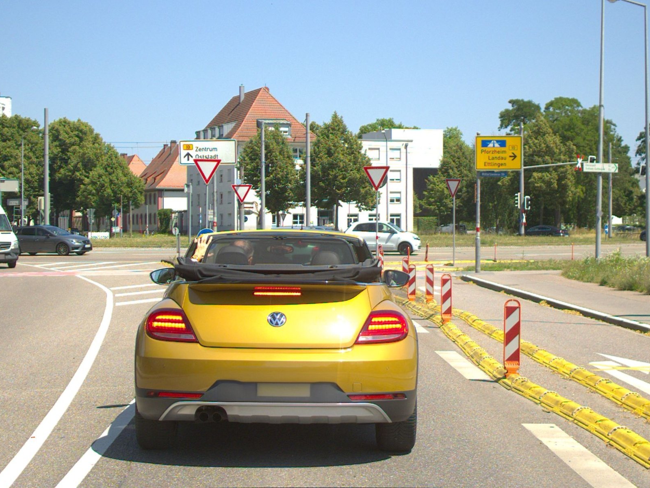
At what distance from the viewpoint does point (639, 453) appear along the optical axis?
9.11 metres

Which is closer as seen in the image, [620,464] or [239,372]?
[239,372]

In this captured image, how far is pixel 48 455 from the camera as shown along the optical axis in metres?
9.01

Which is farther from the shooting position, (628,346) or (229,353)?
(628,346)

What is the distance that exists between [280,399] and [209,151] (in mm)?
36641

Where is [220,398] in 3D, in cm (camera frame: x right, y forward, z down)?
(-61, 808, 89)

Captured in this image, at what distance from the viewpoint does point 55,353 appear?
16.1m

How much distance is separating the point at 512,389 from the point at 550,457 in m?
3.80

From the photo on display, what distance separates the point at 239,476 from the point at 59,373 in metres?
6.20

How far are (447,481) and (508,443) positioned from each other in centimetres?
149

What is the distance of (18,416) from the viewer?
429 inches

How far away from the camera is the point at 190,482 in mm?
8010

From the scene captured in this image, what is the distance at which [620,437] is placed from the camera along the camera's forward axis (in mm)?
9442

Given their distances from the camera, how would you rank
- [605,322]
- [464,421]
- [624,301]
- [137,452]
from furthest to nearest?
1. [624,301]
2. [605,322]
3. [464,421]
4. [137,452]

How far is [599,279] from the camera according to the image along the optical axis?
34.1 metres

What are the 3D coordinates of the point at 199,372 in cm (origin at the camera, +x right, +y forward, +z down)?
(-72, 803, 74)

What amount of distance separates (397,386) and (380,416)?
0.36 m

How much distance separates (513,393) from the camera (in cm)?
1244

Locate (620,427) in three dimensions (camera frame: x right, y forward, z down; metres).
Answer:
(2.10, 9.90, 1.29)

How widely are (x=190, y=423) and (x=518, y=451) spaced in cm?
242

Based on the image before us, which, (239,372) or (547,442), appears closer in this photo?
(239,372)

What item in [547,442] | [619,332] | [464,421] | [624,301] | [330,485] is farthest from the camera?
[624,301]

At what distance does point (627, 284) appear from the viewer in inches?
1228
